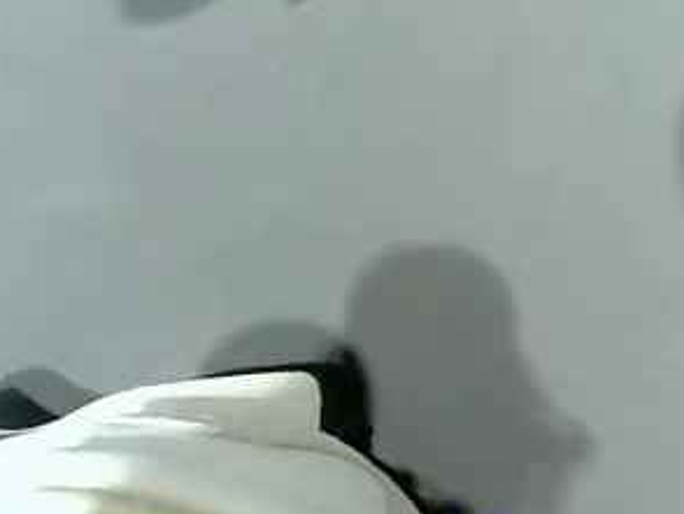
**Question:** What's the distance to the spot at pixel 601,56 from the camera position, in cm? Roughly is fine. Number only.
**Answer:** 22

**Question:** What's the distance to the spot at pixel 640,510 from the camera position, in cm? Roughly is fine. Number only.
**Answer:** 17

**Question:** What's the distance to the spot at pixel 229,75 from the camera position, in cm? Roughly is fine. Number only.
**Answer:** 23

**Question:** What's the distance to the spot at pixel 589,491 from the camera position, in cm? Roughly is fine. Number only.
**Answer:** 18

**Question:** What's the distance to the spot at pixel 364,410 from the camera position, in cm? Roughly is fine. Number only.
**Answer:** 19

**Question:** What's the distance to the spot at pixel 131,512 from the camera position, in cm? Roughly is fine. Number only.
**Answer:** 8

